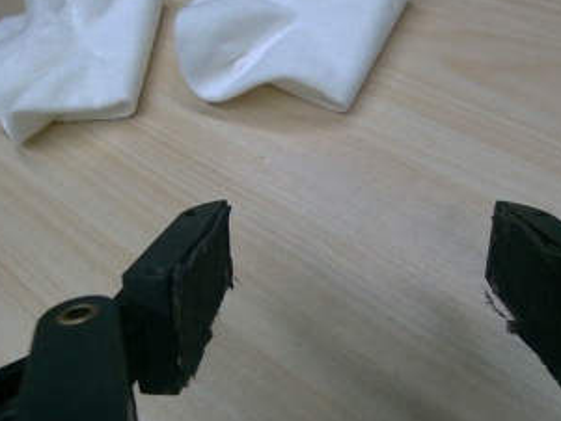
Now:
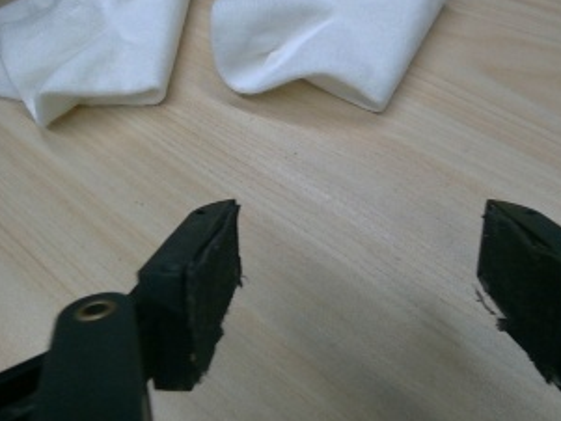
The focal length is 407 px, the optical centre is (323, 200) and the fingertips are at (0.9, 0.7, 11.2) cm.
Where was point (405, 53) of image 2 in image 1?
[367, 52]
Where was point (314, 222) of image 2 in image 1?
[280, 224]
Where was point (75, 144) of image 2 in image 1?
[50, 160]
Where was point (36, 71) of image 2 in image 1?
[9, 91]
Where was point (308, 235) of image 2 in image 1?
[275, 237]
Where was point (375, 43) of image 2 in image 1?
[337, 45]
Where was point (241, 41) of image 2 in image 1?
[206, 51]
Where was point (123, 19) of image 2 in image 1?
[94, 36]
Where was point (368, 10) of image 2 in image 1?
[330, 12]
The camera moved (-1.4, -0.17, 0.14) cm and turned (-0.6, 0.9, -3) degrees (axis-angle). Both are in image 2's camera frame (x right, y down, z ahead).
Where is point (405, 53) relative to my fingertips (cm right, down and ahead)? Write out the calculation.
Same point in image 1: (367, 52)
Lens distortion: small
Corrected for the turn = (367, 52) rotated by (0.6, -0.9, 3) degrees = (369, 50)
Disparity in x = 369 - 405 = -36 px
Pixels from centre = 369 - 323 = 46 px
Depth = (focal length * move right - pixels from centre * move ahead) / disparity = (407 * (-1.4) - 46 * 0.14) / (-36) = (-569.8 - 6.44) / (-36) = -576.24 / (-36) = 16.0 cm
Right of the camera = (x - centre x) * depth / focal length = (405 - 323) * 16.0 / 407 = 3.2 cm
Down from the camera = (y - centre y) * depth / focal length = (53 - 200) * 16.0 / 407 = -5.8 cm
Offset = (right, down, depth) - fingertips = (3.2, -5.8, 16.0) - (0.9, 0.7, 11.2) = (2.3, -6.5, 4.8) cm
Would closing now pinch that exact spot? no
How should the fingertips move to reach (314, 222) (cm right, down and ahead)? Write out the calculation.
Same point in image 1: (280, 224)
Lens distortion: small
Corrected for the turn = (280, 224) rotated by (0.6, -0.9, 3) degrees = (272, 217)
Disparity in x = 272 - 314 = -42 px
Pixels from centre = 272 - 323 = -51 px
Depth = (focal length * move right - pixels from centre * move ahead) / disparity = (407 * (-1.4) - (-51) * 0.14) / (-42) = (-569.8 - (-7.14)) / (-42) = -562.66 / (-42) = 13.4 cm
Right of the camera = (x - centre x) * depth / focal length = (314 - 323) * 13.4 / 407 = -0.3 cm
Down from the camera = (y - centre y) * depth / focal length = (222 - 200) * 13.4 / 407 = 0.7 cm
Offset = (right, down, depth) - fingertips = (-0.3, 0.7, 13.4) - (0.9, 0.7, 11.2) = (-1.2, 0.0, 2.2) cm
Would closing now pinch that exact spot? no
